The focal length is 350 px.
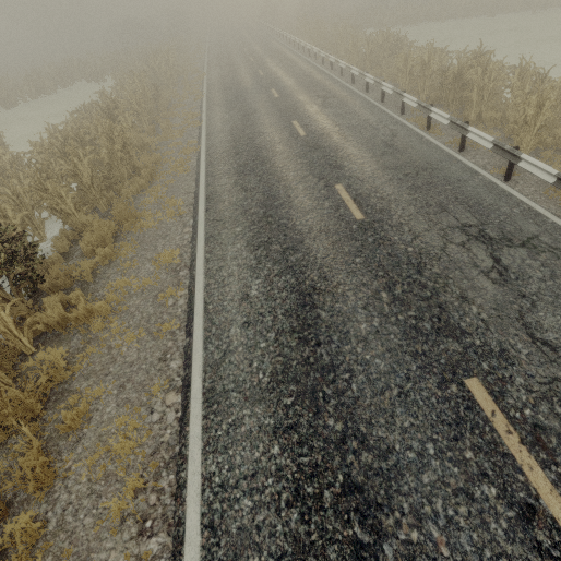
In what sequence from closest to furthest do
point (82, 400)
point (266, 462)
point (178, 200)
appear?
point (266, 462) < point (82, 400) < point (178, 200)

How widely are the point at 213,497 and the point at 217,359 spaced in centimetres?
186

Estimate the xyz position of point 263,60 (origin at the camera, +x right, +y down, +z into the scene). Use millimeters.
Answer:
(-1242, -16182, 24551)

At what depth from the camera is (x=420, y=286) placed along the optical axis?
19.3ft

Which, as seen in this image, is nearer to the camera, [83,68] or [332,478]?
[332,478]

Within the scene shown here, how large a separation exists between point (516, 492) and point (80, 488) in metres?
5.02

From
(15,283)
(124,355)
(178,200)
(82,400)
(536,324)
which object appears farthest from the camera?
(178,200)

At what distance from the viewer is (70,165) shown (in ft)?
36.0

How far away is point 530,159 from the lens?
281 inches

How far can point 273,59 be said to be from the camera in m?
24.4

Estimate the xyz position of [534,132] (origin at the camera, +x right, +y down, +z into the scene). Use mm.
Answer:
(6452, -3771, 8423)

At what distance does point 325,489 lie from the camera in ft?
13.0

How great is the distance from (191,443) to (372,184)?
696 cm

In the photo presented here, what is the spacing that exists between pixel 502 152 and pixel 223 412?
8.29 meters

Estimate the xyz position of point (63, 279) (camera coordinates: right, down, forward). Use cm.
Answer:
(-465, -4, 768)

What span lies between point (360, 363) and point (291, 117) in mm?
11671

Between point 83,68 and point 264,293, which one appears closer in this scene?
point 264,293

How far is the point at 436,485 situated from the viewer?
3796 mm

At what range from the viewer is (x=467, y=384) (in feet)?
14.8

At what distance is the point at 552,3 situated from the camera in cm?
2761

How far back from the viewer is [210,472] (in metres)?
4.38
